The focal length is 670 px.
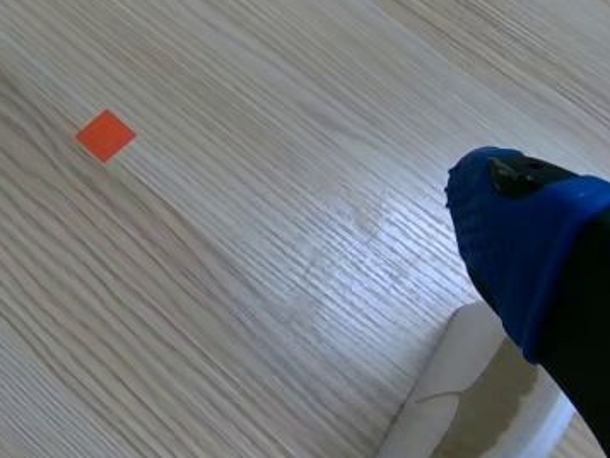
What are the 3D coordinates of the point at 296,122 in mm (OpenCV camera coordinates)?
(-4, -51, 314)

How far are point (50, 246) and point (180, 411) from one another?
0.085 meters

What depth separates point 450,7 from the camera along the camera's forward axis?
35.3 cm

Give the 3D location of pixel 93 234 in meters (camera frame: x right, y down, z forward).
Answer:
(-0.090, 0.003, 0.278)

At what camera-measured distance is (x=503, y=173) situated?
10.0 centimetres

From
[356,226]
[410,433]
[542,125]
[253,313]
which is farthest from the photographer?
[542,125]

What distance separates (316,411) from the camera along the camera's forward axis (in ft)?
0.912

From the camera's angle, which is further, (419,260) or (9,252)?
(419,260)

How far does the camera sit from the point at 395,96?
1.080 ft

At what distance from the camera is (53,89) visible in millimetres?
293

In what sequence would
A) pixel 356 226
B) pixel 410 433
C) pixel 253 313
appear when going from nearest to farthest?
pixel 410 433
pixel 253 313
pixel 356 226

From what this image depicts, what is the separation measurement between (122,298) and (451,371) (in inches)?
5.21

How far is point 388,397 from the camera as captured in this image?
0.939 ft

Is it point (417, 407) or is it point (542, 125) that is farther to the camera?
point (542, 125)

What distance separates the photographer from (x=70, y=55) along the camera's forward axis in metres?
0.299

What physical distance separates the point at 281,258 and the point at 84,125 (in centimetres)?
10.6

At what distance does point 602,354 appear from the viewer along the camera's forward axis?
0.087m

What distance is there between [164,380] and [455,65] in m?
0.208

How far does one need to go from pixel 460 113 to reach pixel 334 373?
0.465 ft

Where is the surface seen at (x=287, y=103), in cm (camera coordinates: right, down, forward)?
(-0.8, -6.0, 31.6)

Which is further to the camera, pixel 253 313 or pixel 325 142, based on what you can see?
pixel 325 142

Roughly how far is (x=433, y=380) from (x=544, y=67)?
0.588 ft

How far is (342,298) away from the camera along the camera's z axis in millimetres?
294
